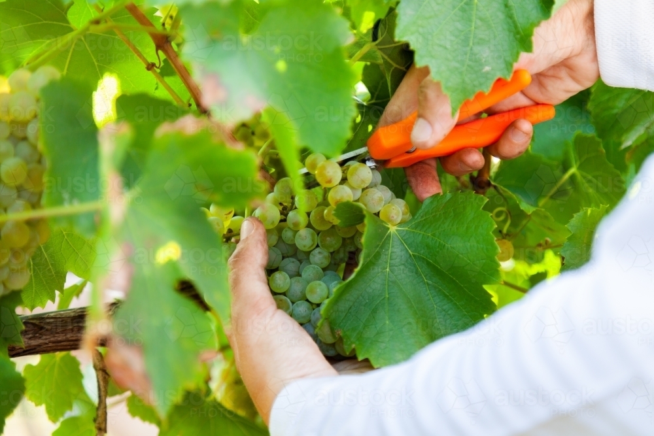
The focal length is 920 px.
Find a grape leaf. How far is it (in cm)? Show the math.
Pixel: (418, 279)
Edges: (346, 346), (487, 214)
Apparent size = sqrt((487 - 346)^2 + (346 - 214)^2) = 193 px
Actual size: about 12.4 cm
Depth = focal length * actual size / apparent size = 920 * 12.4 / 193 = 59.1 cm
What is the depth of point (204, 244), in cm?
43.3
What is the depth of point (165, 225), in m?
0.435
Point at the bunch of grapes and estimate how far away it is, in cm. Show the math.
Pixel: (320, 239)
Edges: (295, 319), (348, 163)
Apparent size = sqrt((348 - 295)^2 + (319 - 163)^2) = 165 px
Actual size: about 10.7 cm
Depth = focal length * actual size / apparent size = 920 * 10.7 / 165 = 59.7 cm
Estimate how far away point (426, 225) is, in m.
0.609
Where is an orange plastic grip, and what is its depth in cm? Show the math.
Pixel: (475, 134)
Edges: (386, 166), (552, 106)
Apparent size = sqrt((552 - 386)^2 + (166 - 106)^2) = 177 px
Actual size: about 12.4 cm
Depth = focal length * actual size / apparent size = 920 * 12.4 / 177 = 64.5 cm
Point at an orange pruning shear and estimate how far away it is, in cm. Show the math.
Pixel: (462, 134)
Edges: (370, 155), (550, 105)
Apparent size = sqrt((550 - 370)^2 + (155 - 105)^2) = 187 px
Actual size: about 12.5 cm
Depth = focal length * actual size / apparent size = 920 * 12.5 / 187 = 61.5 cm
